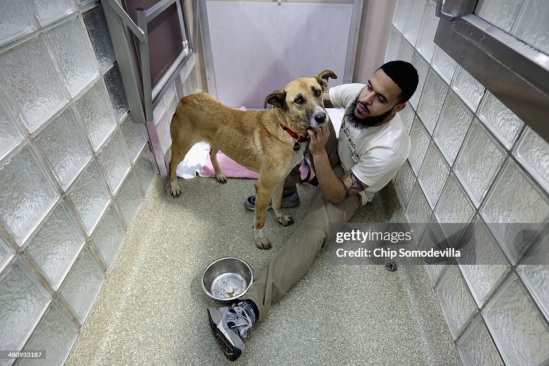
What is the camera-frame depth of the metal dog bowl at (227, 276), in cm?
154.8
